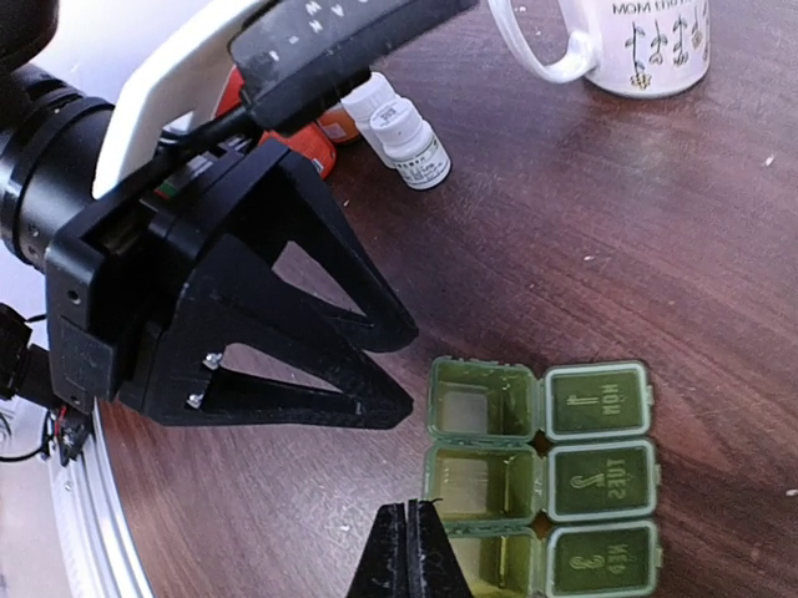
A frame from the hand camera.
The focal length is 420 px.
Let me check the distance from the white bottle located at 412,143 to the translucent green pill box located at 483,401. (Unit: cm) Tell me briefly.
Straight line: 13.8cm.

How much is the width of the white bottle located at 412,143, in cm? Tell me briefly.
Close to 2.7cm.

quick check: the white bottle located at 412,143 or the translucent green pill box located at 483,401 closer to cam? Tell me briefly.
The translucent green pill box is nearer the lens.

